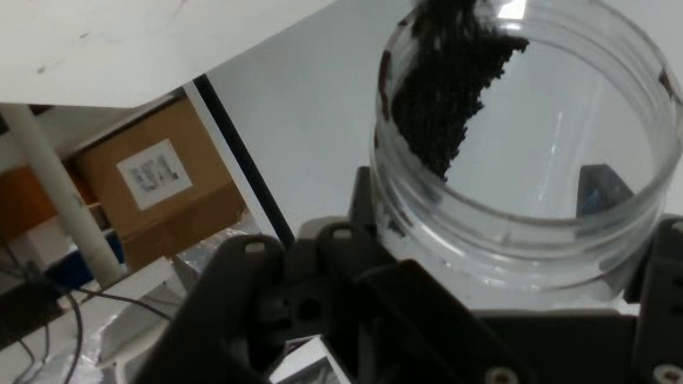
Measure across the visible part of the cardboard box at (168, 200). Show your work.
True span ≈ 22.6 cm
Edges: (129, 126), (192, 244)
Span in pixels = √((192 − 129)² + (244 − 126)²) = 134 px
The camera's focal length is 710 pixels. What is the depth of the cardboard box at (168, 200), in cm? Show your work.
Depth = focal length × true span ÷ span in pixels = 710 × 22.6 ÷ 134 = 119.7 cm
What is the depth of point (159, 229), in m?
1.21
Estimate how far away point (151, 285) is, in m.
1.02
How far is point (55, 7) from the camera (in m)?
0.39
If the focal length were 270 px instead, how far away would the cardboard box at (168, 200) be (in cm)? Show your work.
Depth = focal length × true span ÷ span in pixels = 270 × 22.6 ÷ 134 = 45.5 cm
